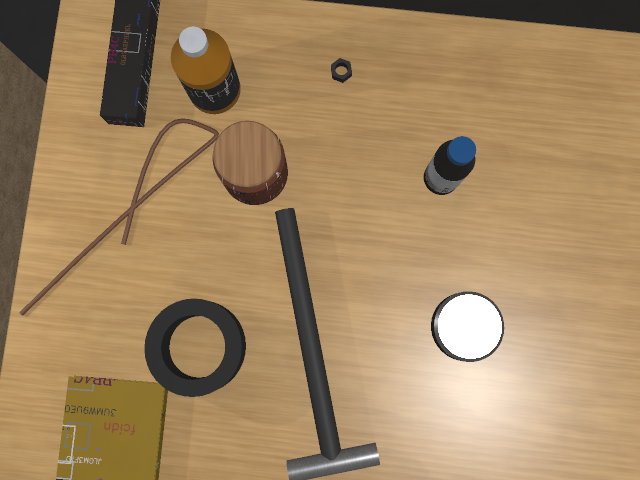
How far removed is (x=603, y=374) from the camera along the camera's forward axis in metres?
0.900

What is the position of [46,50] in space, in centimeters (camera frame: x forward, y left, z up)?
(177.9, 67.1, 46.5)

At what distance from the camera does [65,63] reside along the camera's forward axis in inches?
37.59

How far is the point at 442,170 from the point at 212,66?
287mm

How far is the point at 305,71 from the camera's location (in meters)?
0.952

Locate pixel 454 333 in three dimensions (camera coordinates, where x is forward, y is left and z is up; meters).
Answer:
(0.873, -0.162, -0.113)

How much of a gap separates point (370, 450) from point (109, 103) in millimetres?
533

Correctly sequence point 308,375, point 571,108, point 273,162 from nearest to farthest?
1. point 273,162
2. point 308,375
3. point 571,108

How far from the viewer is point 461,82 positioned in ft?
3.115

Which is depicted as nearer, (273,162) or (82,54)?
(273,162)

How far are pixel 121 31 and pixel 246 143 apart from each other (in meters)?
0.244

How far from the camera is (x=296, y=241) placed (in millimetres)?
900

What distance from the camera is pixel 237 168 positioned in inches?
32.54

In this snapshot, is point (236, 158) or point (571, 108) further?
point (571, 108)

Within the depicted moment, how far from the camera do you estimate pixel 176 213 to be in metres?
0.928

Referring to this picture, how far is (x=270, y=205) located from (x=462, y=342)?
0.294 m

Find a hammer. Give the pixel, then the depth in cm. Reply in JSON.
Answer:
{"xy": [315, 370], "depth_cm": 87.7}

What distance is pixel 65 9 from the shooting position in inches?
37.98
